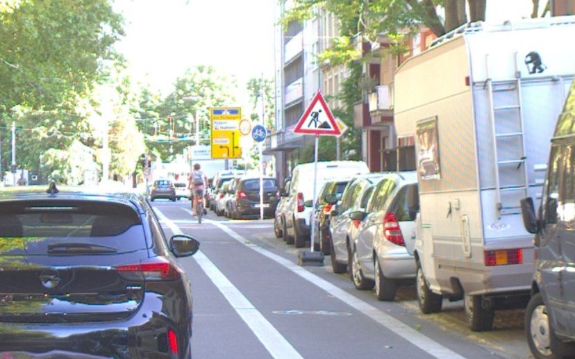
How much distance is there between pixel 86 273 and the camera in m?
13.3

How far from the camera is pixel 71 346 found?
13.4 meters

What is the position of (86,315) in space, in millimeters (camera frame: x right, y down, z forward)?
(-1142, 771, 13500)

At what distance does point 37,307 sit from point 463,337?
33.2ft

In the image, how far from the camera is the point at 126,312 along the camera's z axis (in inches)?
531

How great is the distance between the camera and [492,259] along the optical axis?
22733 millimetres

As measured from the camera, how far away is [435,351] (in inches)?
829

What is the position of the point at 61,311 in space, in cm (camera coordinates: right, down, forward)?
(-128, 75, 1349)

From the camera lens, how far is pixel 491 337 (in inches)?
914

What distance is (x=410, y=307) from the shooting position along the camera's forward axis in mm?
27695

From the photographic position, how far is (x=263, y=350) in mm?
20575

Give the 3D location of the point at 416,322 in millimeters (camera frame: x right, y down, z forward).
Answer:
(1363, 1501, 25272)

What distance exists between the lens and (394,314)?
86.2 ft
